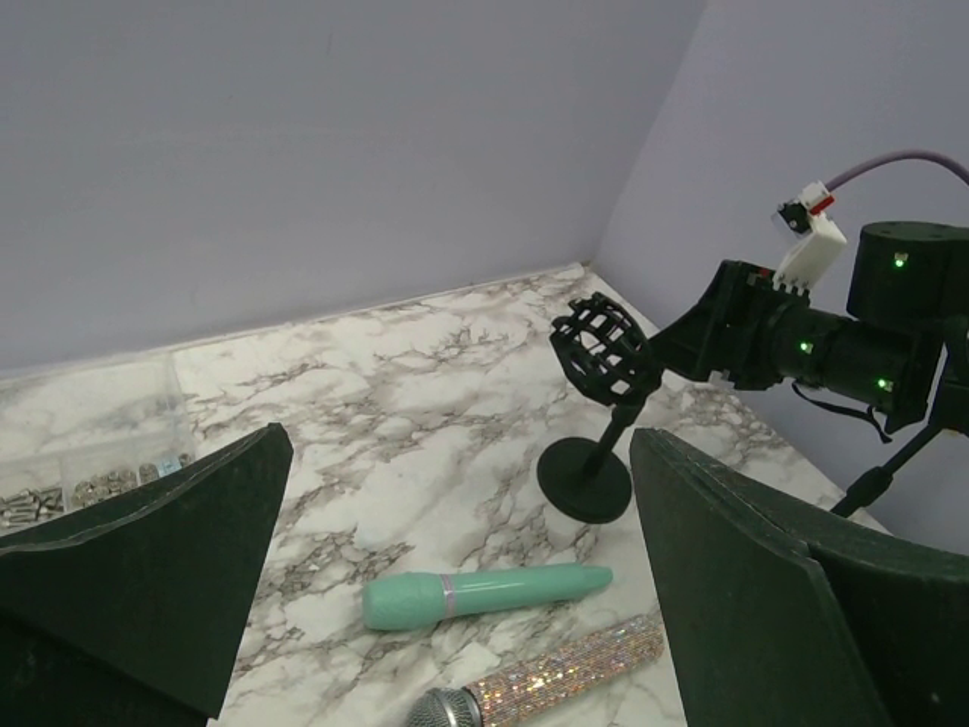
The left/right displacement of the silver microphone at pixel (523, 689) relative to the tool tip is 0.03 m right.
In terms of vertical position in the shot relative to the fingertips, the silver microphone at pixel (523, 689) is further down.
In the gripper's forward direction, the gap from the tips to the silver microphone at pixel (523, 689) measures 0.02 m.
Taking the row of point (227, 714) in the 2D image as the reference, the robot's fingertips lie above it.
